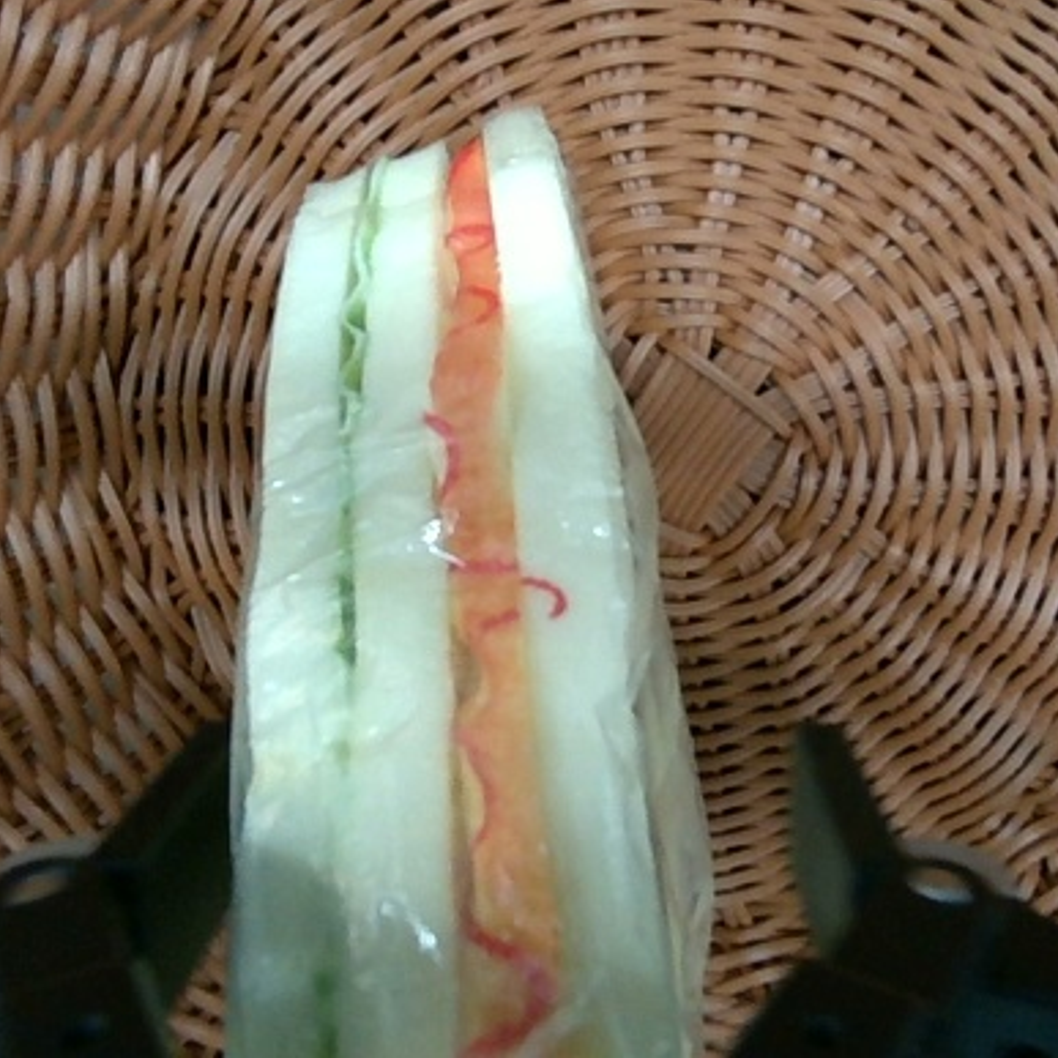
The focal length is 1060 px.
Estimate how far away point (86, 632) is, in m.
0.205
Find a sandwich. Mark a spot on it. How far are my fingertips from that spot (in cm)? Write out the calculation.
Where the fingertips would meet: pixel (530, 756), depth: about 16.3 cm
Sandwich: pixel (452, 676), depth: about 12.7 cm
Forward = object depth - fingertip depth = 12.7 - 16.3 = -3.6 cm
Right of the fingertips: about -0.7 cm
Down from the fingertips: about -2.1 cm
Total distance = sqrt(forward^2 + right^2 + down^2) = sqrt((-3.6)^2 + (-0.7)^2 + (-2.1)^2) = 4.2 cm
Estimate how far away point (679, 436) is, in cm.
20.6
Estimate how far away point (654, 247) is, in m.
0.202
